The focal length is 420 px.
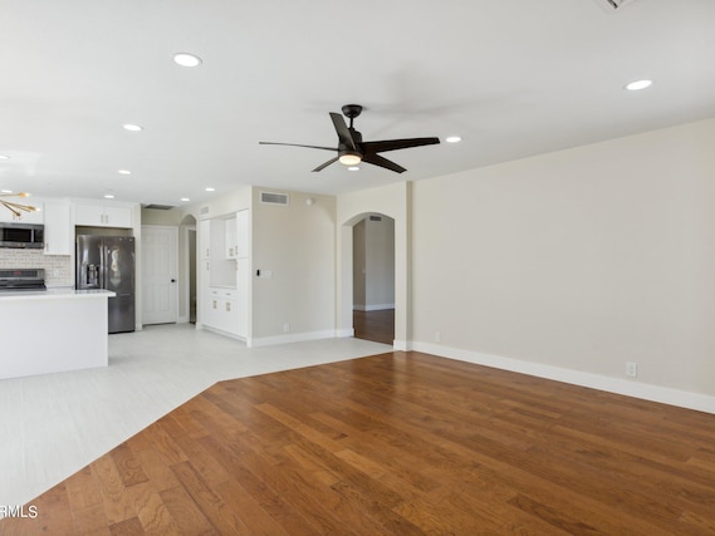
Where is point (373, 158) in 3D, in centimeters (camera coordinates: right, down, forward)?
(13, -89, 342)

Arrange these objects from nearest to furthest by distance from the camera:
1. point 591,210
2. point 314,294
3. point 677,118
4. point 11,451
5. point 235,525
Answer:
point 235,525 < point 11,451 < point 677,118 < point 591,210 < point 314,294

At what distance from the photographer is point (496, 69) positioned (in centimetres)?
270

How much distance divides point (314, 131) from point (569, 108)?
2129 millimetres

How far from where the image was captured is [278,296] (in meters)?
6.78

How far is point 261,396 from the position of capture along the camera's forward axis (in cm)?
406

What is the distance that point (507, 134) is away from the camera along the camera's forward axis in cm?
401

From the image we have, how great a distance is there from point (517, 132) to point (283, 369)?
12.1 ft

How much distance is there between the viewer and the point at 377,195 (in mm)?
6641

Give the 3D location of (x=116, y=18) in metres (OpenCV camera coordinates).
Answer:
(-1.21, -1.25, 2.06)

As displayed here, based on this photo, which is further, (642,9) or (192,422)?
(192,422)

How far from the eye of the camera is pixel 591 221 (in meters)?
4.38

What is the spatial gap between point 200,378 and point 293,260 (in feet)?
8.99

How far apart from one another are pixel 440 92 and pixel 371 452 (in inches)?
102

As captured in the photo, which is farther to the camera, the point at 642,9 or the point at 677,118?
the point at 677,118

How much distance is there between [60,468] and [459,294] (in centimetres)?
456

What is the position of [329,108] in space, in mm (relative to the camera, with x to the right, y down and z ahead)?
(-219, -1255, 3276)

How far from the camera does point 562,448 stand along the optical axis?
292 centimetres

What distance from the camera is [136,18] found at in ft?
6.77

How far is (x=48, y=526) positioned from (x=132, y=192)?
19.7 feet

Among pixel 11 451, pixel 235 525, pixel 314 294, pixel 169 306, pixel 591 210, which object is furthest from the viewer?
pixel 169 306

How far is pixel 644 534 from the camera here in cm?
200

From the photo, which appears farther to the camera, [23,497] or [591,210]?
[591,210]
